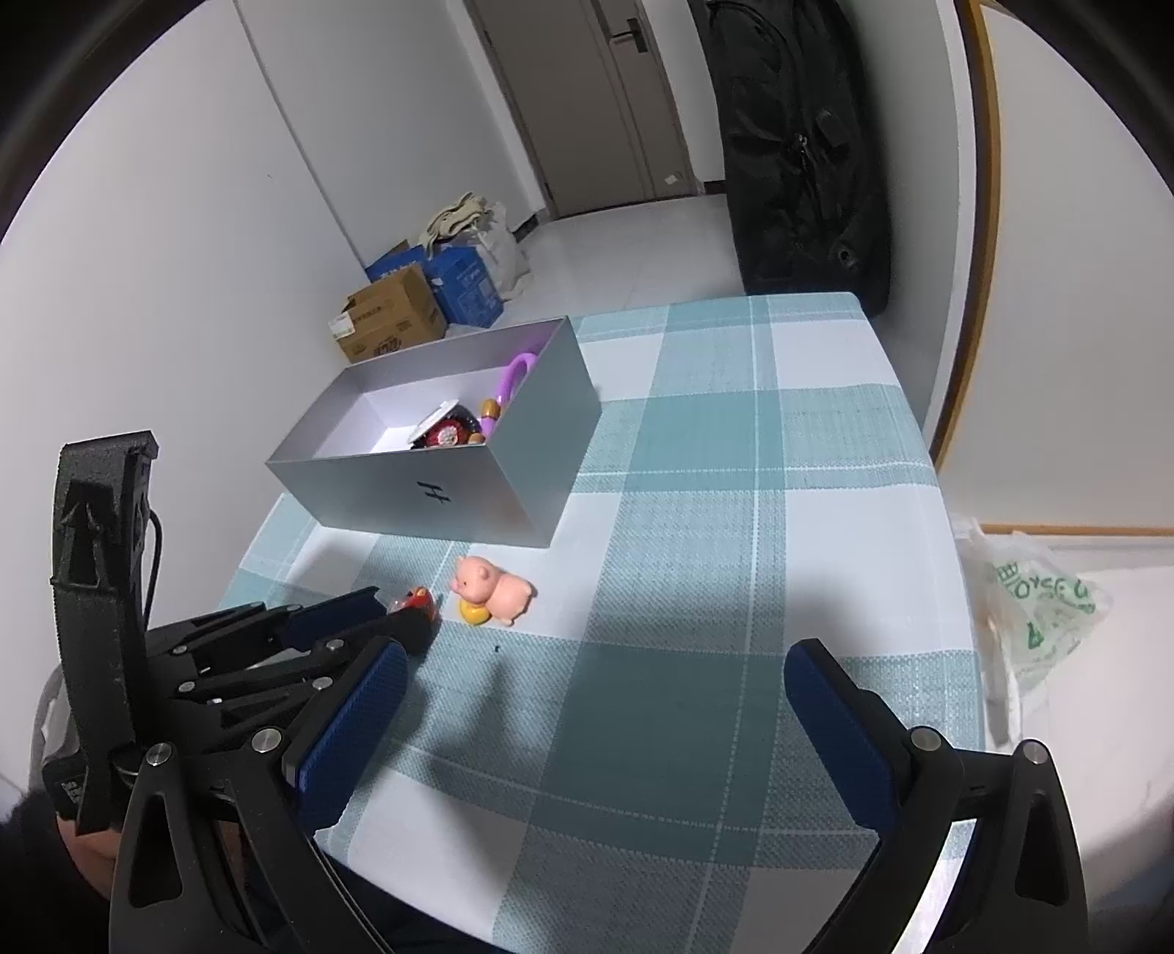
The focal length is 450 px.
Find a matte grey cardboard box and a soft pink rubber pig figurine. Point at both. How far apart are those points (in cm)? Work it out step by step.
Matte grey cardboard box: pixel (344, 461), depth ≈ 18.9 cm
Soft pink rubber pig figurine: pixel (483, 584), depth ≈ 17.4 cm
Gap in the image plane ≈ 9.1 cm
Depth gap = 18.9 - 17.4 = 1.5 cm
Distance = √(gap in the image plane² + depth gap²) = √(9.1² + 1.5²) = 9.2 cm
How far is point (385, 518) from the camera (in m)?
0.223
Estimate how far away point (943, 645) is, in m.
0.118
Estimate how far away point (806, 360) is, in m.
0.232
